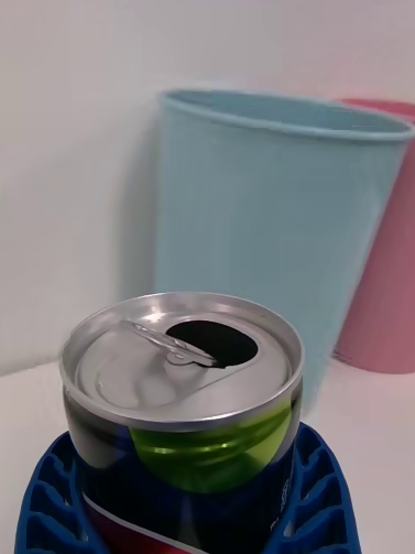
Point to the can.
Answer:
(183,362)

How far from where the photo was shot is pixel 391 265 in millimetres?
362

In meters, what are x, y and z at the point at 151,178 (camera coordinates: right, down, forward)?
(-0.046, -0.079, 0.350)

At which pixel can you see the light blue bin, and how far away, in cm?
(261, 220), 24.0 cm

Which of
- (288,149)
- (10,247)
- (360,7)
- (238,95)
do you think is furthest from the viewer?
(360,7)

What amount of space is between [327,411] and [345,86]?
29.9 cm

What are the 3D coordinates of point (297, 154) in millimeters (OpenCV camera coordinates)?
(45, -61, 218)

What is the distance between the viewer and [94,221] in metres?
0.34

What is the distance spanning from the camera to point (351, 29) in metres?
0.39

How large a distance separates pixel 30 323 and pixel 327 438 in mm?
254

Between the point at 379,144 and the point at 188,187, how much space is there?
0.340 ft

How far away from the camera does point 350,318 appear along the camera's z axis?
0.40 meters

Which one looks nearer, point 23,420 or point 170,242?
point 170,242

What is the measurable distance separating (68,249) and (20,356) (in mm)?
102

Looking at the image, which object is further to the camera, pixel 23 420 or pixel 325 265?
pixel 23 420

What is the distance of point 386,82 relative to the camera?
44.3cm

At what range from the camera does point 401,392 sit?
1.287ft

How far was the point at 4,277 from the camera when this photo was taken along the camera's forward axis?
0.32 m

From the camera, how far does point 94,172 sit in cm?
32.2
